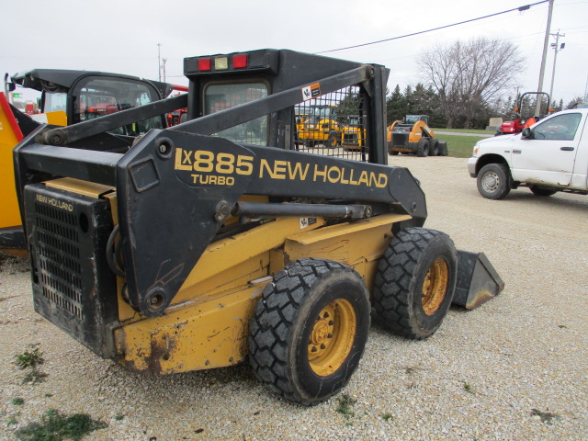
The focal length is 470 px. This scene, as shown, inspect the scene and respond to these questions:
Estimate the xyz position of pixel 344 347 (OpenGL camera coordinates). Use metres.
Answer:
(0.31, -0.78, -2.88)

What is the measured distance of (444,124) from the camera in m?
54.7

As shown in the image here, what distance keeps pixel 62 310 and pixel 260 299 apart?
1.06 metres

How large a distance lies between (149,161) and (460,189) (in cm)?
1046

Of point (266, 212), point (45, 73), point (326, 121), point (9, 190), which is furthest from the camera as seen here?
point (45, 73)

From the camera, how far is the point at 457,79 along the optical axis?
5456 centimetres

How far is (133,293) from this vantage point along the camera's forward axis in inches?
82.2

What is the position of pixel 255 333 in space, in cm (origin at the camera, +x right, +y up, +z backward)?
(-21, -62, -257)

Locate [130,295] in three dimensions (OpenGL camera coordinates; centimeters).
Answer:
(-73, -34, -211)

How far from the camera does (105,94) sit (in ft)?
20.6

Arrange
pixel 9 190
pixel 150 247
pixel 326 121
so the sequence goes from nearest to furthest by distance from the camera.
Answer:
pixel 150 247, pixel 326 121, pixel 9 190

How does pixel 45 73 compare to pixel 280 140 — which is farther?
pixel 45 73

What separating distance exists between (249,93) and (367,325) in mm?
1676

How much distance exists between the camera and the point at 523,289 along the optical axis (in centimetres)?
481

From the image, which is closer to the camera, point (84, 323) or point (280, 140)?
point (84, 323)

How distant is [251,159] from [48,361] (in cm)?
202

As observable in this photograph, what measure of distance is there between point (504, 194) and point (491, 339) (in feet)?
22.7

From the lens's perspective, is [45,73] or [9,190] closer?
[9,190]

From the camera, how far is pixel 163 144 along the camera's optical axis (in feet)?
6.66

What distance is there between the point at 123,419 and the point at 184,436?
1.28ft

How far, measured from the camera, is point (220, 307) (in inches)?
99.1

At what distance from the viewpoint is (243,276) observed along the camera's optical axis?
9.12 ft

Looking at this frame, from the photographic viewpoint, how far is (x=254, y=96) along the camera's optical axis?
3037 millimetres
